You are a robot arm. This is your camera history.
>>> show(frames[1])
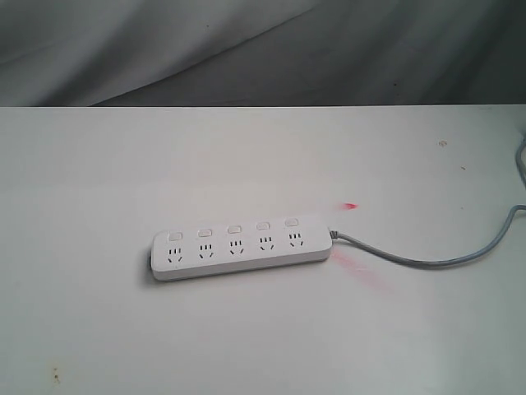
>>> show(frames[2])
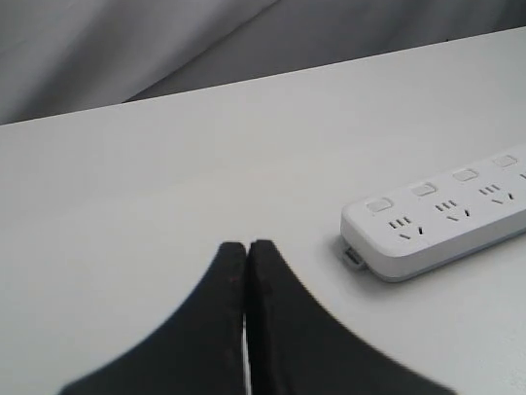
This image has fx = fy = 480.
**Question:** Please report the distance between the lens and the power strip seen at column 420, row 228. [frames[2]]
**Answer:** 0.356 meters

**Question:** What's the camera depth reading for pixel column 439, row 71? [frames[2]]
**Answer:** 0.657 meters

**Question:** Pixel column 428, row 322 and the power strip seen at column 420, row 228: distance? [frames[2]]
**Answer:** 0.066 meters

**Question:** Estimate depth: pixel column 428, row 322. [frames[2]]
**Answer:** 0.328 meters

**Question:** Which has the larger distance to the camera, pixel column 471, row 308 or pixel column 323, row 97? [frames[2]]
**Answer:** Pixel column 323, row 97

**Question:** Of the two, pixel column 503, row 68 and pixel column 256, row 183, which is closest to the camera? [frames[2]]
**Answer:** Pixel column 256, row 183

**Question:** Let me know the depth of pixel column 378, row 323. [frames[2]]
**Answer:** 0.330 meters

